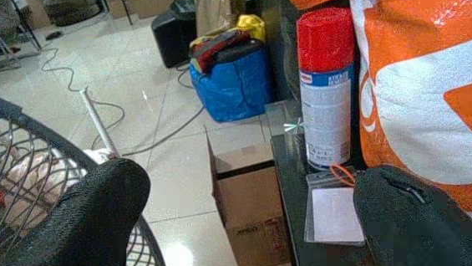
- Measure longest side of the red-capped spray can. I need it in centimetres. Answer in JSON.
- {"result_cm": 19.0}
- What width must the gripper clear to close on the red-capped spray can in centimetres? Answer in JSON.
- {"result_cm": 5.9}
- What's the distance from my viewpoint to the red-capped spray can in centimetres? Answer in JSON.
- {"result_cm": 33.5}
